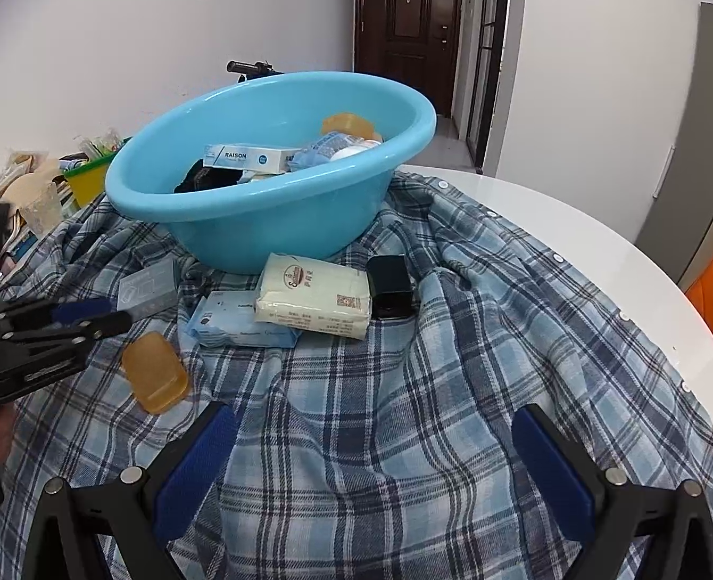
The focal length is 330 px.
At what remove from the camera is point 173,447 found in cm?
7.2

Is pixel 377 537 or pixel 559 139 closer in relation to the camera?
pixel 377 537

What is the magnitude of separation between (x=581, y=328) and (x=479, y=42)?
312.9 centimetres

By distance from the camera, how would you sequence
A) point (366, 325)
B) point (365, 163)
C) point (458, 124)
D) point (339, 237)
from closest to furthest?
point (365, 163)
point (366, 325)
point (339, 237)
point (458, 124)

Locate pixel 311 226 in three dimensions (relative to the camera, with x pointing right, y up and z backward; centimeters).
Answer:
(-3.3, 4.6, -23.2)

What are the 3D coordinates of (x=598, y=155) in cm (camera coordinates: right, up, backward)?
(115.2, 67.5, -115.9)

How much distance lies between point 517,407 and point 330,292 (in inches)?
5.66

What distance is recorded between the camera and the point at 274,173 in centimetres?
27.4

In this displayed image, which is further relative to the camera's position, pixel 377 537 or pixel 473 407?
pixel 473 407

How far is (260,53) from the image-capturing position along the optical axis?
1.393 m

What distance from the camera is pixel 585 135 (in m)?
1.120

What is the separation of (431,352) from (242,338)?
0.126 meters

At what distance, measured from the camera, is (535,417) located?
3.34 inches

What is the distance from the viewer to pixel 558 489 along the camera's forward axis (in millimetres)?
62

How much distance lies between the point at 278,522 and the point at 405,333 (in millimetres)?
150

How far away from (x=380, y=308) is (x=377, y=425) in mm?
88

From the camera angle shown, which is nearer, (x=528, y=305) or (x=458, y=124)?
(x=528, y=305)

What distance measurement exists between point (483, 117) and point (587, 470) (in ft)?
8.706

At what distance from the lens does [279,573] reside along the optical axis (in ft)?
0.379

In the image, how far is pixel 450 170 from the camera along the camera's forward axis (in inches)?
18.37

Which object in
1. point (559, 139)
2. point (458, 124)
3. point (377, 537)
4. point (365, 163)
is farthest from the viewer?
point (458, 124)

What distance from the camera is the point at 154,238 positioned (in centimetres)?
32.3

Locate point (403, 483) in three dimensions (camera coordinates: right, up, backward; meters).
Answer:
(0.023, -0.095, -0.140)
